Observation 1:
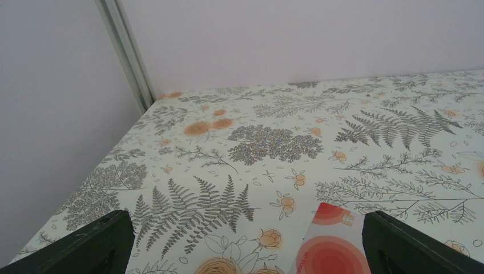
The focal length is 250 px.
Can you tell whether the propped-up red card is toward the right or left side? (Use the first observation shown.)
right
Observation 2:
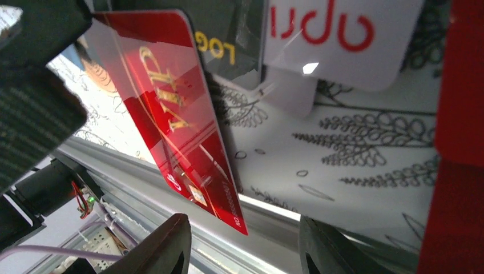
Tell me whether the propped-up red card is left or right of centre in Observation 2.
left
